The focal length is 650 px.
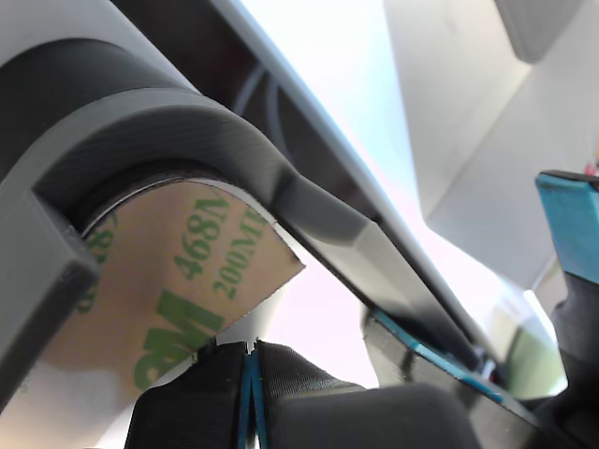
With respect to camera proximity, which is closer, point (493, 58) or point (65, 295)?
point (65, 295)

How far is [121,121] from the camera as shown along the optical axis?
0.10m

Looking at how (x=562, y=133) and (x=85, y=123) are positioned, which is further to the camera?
(x=562, y=133)

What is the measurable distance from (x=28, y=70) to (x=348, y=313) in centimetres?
9.4

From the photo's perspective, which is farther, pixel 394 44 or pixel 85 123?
pixel 394 44

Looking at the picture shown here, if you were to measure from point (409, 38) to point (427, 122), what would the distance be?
0.05 m

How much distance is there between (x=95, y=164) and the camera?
0.323 ft

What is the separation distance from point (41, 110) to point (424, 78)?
0.21 metres

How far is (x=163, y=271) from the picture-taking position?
4.28 inches

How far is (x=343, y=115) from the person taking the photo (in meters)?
0.27

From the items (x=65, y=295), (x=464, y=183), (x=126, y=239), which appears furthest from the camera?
(x=464, y=183)

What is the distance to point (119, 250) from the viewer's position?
0.330ft

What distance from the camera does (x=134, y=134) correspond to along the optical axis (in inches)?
3.97

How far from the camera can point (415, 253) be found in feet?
1.14

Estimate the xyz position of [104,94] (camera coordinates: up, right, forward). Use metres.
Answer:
(0.026, -0.037, 0.107)

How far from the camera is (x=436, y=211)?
13.36 inches

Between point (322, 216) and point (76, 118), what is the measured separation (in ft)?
0.16

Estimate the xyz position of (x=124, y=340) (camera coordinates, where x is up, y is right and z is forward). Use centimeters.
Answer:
(-1.8, -3.3, 11.0)

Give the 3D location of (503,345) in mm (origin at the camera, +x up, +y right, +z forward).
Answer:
(-85, 154, 490)

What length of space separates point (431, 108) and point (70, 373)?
23.8 cm

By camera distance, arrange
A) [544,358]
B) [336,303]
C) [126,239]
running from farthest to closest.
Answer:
[544,358]
[336,303]
[126,239]

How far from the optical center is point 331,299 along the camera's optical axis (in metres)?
0.15

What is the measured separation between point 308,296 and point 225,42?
0.384 feet
